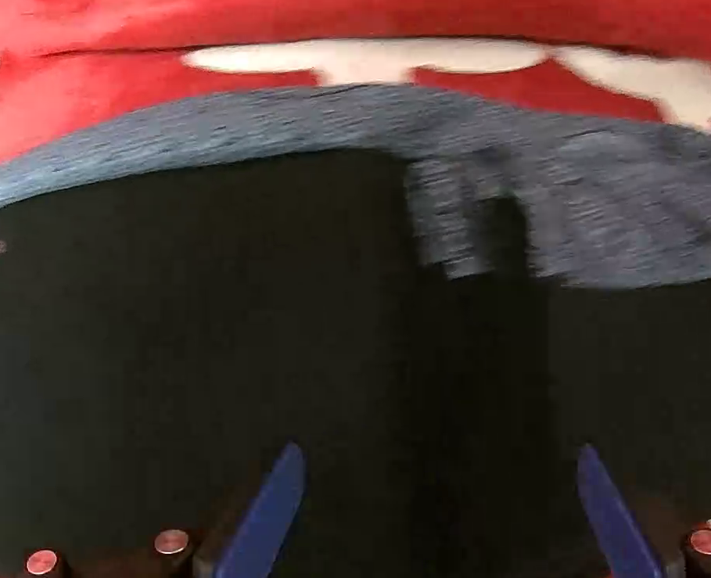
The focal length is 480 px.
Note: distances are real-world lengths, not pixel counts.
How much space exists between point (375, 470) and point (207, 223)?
4.15 inches

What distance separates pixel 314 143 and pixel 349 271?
0.052m

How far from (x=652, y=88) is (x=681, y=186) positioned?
102mm

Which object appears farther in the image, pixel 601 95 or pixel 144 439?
pixel 601 95

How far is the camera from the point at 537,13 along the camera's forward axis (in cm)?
21.2

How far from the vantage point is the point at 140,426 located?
0.158 meters

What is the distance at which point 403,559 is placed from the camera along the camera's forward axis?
0.139 metres

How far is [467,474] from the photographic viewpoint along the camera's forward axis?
14.7cm

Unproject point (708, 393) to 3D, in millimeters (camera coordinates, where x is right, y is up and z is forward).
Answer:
(140, -42, 154)

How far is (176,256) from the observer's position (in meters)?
0.172

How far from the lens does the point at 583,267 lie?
169mm

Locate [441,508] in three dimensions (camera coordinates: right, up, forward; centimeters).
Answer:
(2.6, -7.1, 14.4)

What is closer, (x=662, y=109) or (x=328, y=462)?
(x=328, y=462)

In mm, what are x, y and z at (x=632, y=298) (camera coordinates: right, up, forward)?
(107, -3, 167)

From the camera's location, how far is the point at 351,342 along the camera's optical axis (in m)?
0.161

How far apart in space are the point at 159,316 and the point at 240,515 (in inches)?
4.07

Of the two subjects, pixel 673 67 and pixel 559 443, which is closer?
pixel 559 443

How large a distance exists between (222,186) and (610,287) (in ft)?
0.502

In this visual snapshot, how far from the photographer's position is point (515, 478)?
0.147 m

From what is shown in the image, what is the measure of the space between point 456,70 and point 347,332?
0.518 feet

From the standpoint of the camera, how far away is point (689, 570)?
0.055 metres
